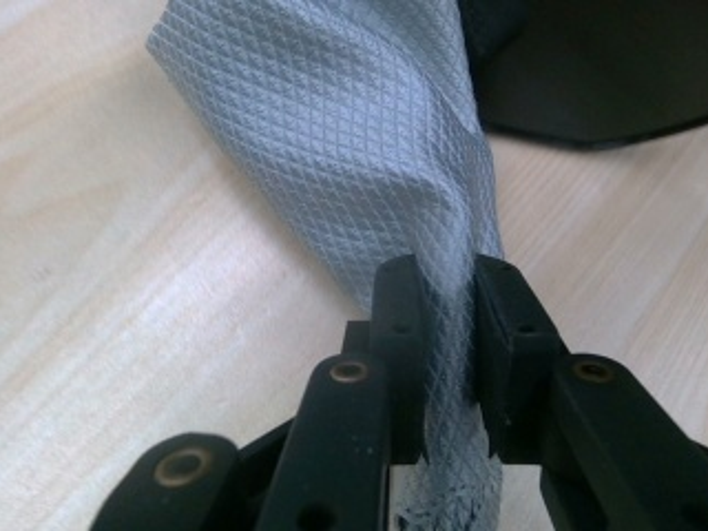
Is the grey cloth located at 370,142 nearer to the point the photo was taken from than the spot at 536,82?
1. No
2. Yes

2

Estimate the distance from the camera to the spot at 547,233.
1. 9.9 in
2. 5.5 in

2

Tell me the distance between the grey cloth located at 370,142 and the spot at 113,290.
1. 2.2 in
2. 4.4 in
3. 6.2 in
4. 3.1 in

4

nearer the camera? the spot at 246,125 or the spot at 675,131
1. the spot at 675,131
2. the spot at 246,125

2

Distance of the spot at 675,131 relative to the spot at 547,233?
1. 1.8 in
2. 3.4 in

1

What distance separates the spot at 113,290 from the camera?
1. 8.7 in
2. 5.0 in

2

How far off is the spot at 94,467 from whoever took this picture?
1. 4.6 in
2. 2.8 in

1

